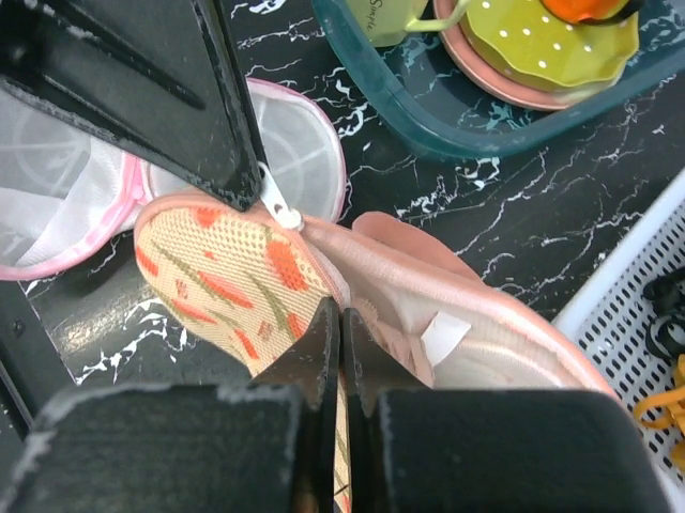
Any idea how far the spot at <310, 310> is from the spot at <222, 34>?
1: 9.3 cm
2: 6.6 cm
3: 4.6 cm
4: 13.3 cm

1

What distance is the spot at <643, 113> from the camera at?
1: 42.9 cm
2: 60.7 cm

1

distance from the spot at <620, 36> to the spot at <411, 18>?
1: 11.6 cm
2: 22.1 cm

2

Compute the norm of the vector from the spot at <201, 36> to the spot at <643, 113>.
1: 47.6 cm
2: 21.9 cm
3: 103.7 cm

1

